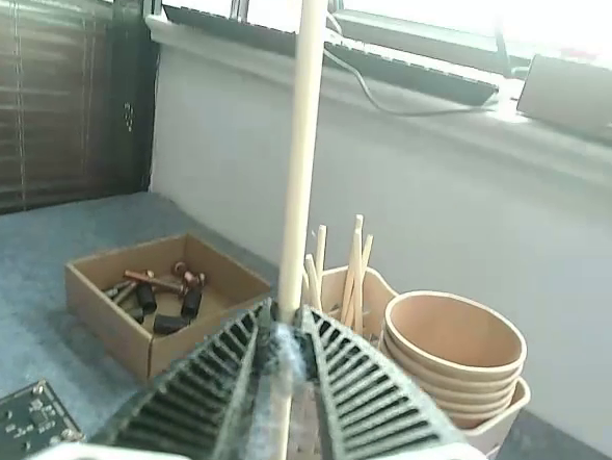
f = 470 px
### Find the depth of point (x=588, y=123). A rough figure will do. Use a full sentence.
In this image, the depth of point (x=588, y=123) is roughly 38 centimetres.

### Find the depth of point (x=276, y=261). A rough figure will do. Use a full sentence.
In this image, the depth of point (x=276, y=261) is roughly 66 centimetres.

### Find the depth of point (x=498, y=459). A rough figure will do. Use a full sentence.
In this image, the depth of point (x=498, y=459) is roughly 42 centimetres.

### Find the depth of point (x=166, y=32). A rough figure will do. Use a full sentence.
In this image, the depth of point (x=166, y=32) is roughly 66 centimetres.

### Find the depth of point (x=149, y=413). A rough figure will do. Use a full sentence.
In this image, the depth of point (x=149, y=413) is roughly 8 centimetres.

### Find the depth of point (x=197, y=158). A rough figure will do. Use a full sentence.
In this image, the depth of point (x=197, y=158) is roughly 72 centimetres.

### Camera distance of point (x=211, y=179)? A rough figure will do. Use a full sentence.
The depth of point (x=211, y=179) is 71 centimetres.

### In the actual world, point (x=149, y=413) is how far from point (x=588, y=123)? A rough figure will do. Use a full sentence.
The vector from point (x=149, y=413) to point (x=588, y=123) has a length of 41 centimetres.

